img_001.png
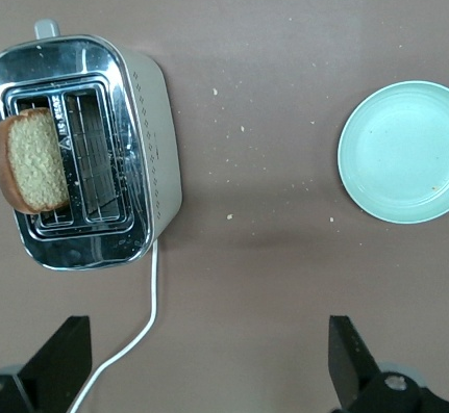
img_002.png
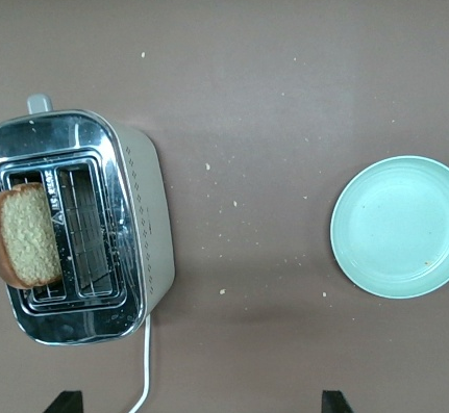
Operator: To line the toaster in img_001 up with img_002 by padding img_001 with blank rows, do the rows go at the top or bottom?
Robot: top
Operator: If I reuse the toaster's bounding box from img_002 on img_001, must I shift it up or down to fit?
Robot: up
